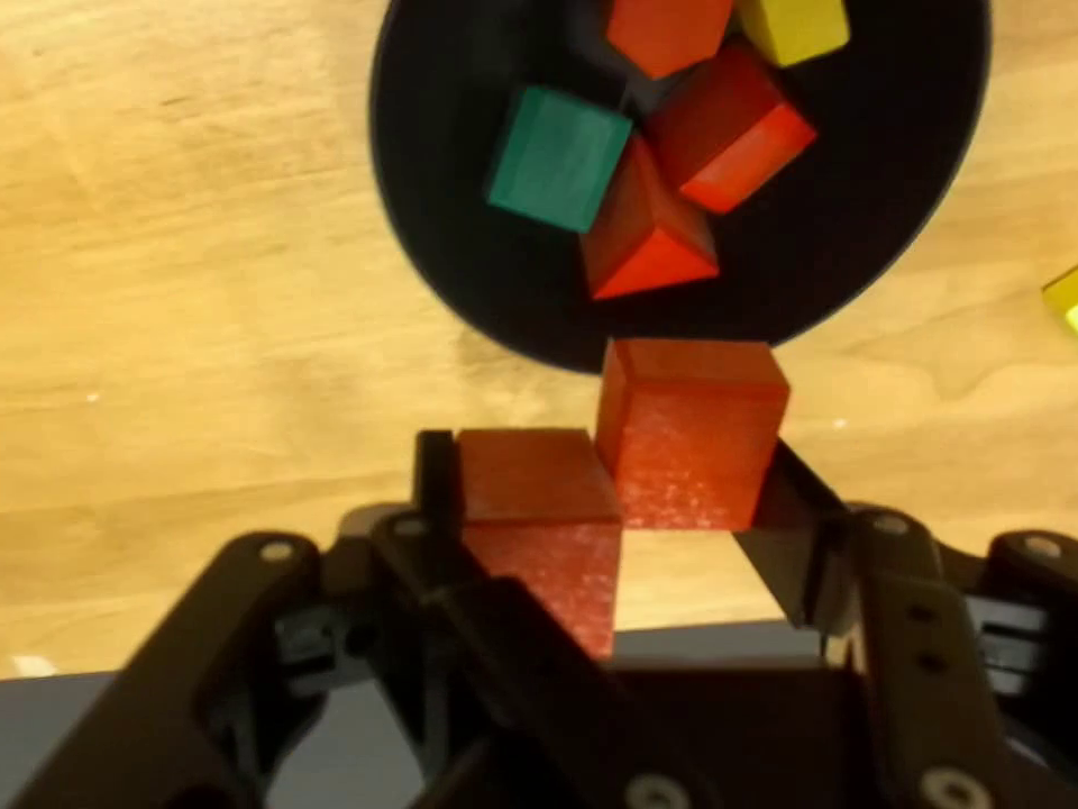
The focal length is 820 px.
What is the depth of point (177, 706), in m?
0.09
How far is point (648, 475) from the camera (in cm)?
15.2
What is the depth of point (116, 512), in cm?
44.1
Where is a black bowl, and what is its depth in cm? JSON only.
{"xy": [893, 202], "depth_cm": 25.8}
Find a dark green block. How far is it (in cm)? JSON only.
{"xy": [559, 160], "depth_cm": 27.2}
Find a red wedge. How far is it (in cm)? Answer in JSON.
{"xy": [649, 241], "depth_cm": 26.7}
